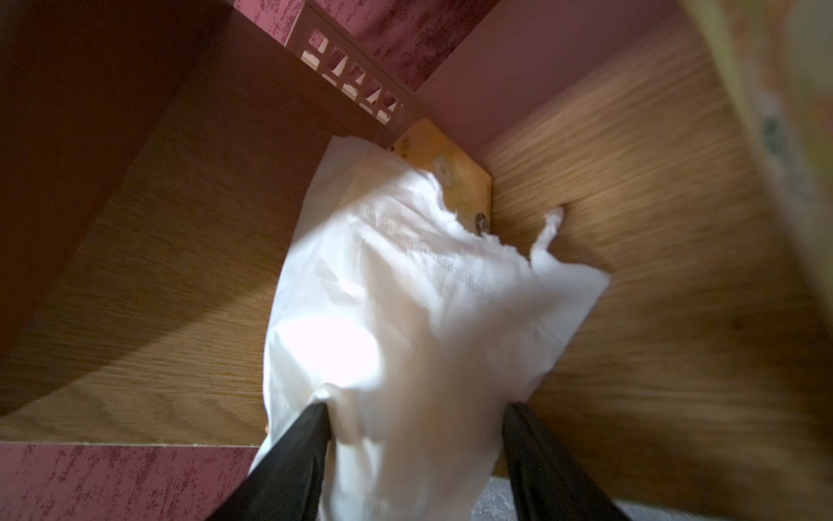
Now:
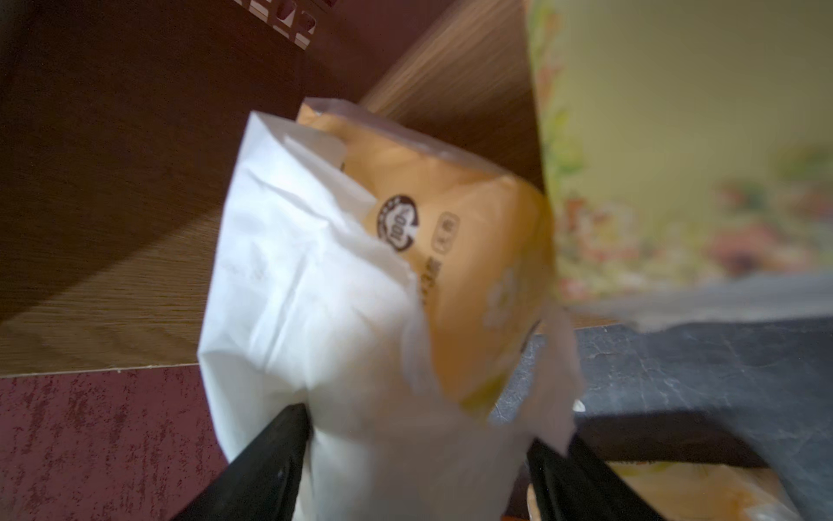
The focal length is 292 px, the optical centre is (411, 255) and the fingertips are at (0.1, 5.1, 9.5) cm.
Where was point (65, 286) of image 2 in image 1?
[137, 346]
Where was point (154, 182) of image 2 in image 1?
[237, 243]
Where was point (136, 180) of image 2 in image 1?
[222, 241]
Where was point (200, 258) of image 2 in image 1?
[263, 324]
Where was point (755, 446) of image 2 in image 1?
out of view
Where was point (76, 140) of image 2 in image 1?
[180, 201]
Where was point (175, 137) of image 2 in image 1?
[263, 201]
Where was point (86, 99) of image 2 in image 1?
[197, 165]
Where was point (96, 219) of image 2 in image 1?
[179, 277]
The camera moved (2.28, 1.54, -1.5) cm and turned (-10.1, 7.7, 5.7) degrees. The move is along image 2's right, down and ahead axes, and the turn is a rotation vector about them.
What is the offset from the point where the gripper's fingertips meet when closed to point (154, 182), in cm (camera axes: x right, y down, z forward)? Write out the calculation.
In image 1: (237, 243)
Lens distortion: small, but non-square pixels can throw off triangulation
Depth ≈ 16.7 cm
Right of the camera ≈ -14.7 cm
Down from the camera ≈ -3.9 cm
From the fingertips = (right, down, depth) - fingertips = (-14.7, -3.9, 16.7) - (0.1, 5.1, 9.5) = (-14.8, -9.0, 7.2) cm
Would the fingertips close on that exact spot? no
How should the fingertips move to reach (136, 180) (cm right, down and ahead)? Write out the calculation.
In image 1: (222, 241)
Lens distortion: small, but non-square pixels can throw off triangulation
Depth ≈ 16.2 cm
Right of the camera ≈ -15.3 cm
Down from the camera ≈ -3.9 cm
From the fingertips = (right, down, depth) - fingertips = (-15.3, -3.9, 16.2) - (0.1, 5.1, 9.5) = (-15.4, -9.0, 6.7) cm
Would the fingertips close on that exact spot? no
